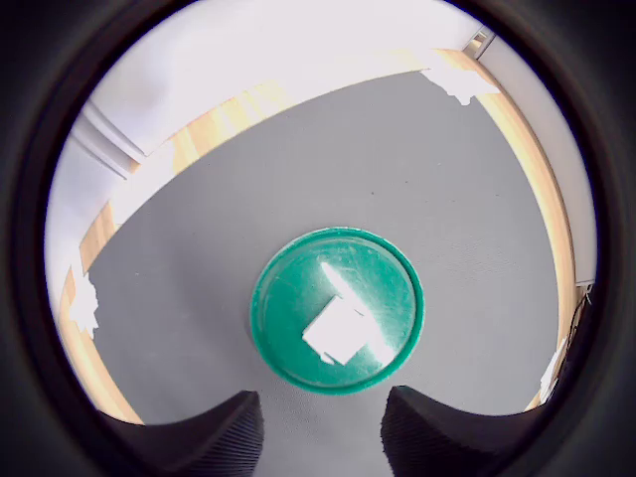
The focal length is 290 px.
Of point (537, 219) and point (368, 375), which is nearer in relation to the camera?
point (368, 375)

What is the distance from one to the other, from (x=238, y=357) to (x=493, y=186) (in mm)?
192

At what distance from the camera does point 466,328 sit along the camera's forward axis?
5.55 inches

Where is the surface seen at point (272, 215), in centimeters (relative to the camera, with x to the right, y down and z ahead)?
(-2.4, -1.6, 13.9)

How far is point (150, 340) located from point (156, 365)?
0.056 ft

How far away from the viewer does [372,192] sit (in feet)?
0.473

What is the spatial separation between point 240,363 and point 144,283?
7.3cm

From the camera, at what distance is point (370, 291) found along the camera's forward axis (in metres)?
0.136

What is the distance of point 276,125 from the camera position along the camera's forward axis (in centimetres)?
14.4

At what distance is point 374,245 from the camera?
13.8 centimetres

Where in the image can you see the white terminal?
(338, 331)

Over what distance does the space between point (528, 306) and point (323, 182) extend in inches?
7.20

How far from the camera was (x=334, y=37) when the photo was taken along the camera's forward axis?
12.5cm

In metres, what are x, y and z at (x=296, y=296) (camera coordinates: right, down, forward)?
(-0.011, 0.024, 0.133)

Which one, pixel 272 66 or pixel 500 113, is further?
pixel 500 113

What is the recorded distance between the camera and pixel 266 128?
0.144 meters

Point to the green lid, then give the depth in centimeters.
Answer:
[289, 299], 13.2 centimeters

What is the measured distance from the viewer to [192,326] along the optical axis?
13.0cm
